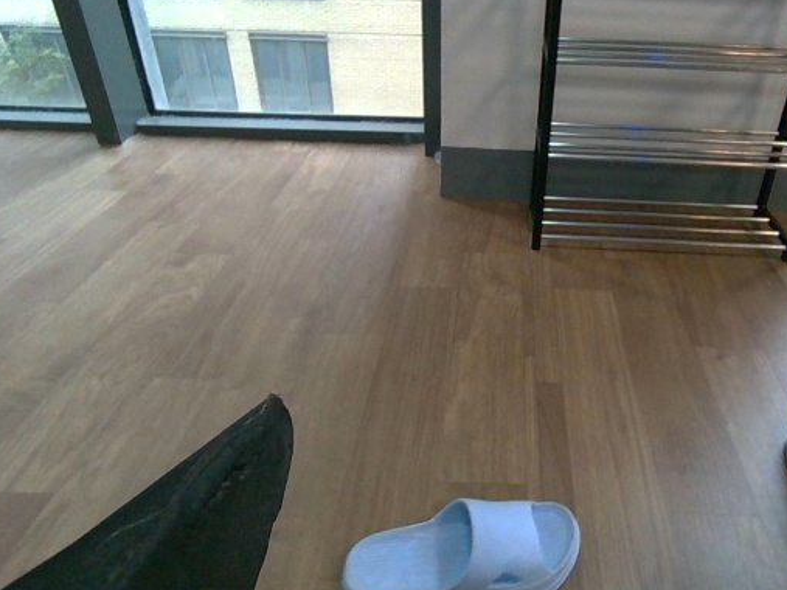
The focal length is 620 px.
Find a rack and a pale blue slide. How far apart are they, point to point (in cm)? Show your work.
Rack: at (567, 218), depth ≈ 130.0 cm
Pale blue slide: at (480, 555), depth ≈ 58.1 cm
Offset across the image ≈ 43.6 cm
Depth offset = 130.0 - 58.1 = 71.9 cm
Straight-line distance = √(offset across the image² + depth offset²) = √(43.6² + 71.9²) = 84.1 cm
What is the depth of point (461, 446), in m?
0.75
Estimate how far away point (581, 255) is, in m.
1.16
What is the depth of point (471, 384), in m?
0.85
